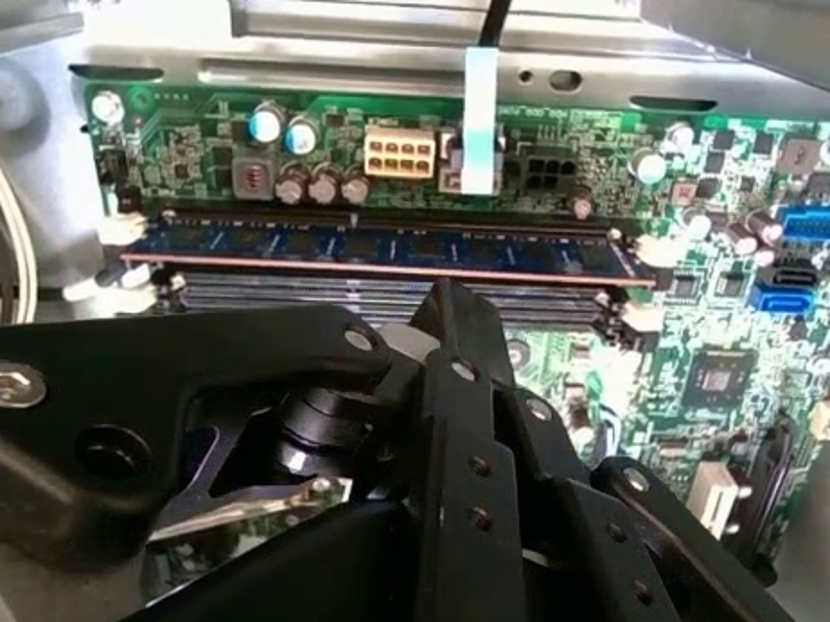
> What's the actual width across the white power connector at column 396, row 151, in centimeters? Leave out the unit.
1.3
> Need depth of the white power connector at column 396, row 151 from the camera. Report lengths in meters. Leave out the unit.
0.189
